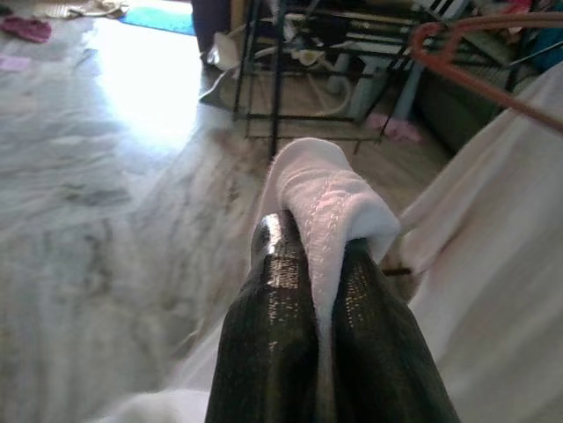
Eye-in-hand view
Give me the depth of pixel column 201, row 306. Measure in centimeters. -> about 83.4 cm
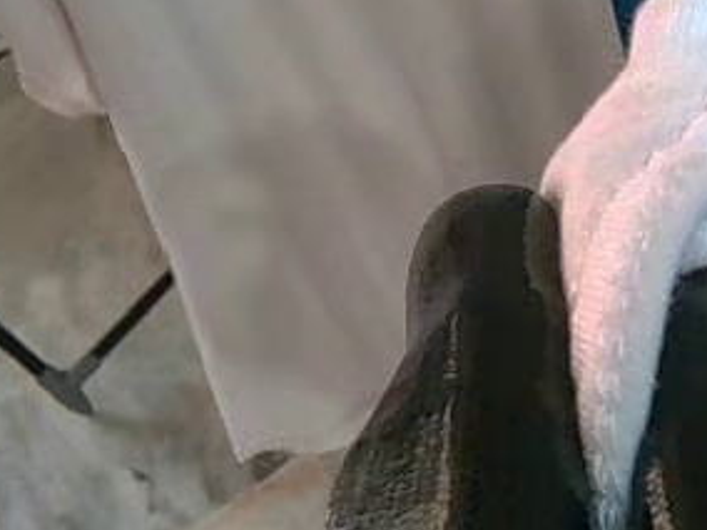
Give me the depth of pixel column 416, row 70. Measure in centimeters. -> about 75.2 cm
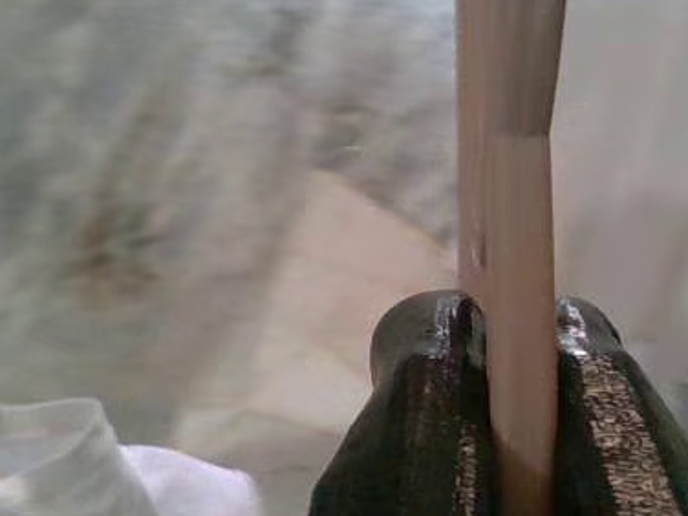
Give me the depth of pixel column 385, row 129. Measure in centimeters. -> about 112.9 cm
